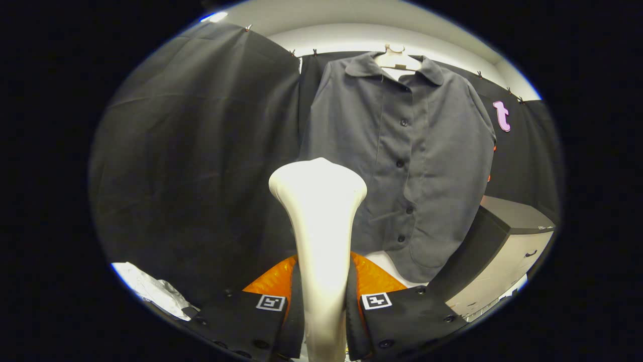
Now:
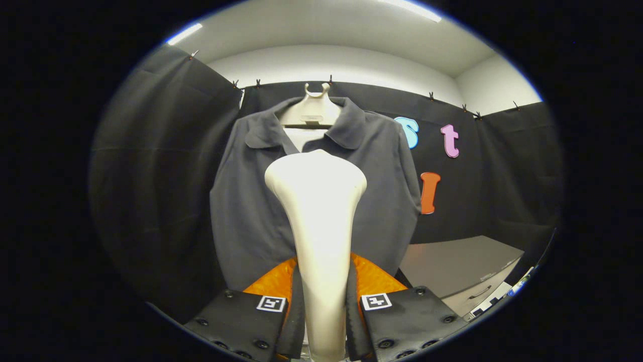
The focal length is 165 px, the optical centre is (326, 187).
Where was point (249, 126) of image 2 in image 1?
[344, 65]
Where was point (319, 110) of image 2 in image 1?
[402, 61]
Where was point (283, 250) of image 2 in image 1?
[385, 161]
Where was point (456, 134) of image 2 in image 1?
[506, 111]
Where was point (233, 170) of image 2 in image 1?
[334, 92]
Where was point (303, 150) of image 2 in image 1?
[400, 80]
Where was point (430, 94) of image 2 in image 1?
[478, 73]
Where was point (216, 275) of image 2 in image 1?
[269, 229]
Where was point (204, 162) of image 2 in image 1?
[271, 116]
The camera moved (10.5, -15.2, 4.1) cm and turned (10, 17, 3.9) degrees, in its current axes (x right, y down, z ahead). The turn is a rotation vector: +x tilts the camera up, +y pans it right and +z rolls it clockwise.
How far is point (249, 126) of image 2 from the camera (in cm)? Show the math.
Same point in image 1: (344, 65)
Lens distortion: too large to triangulate
Depth ≈ 34.2 cm
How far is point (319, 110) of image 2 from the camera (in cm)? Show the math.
Same point in image 1: (402, 61)
Lens distortion: too large to triangulate
Depth ≈ 34.3 cm
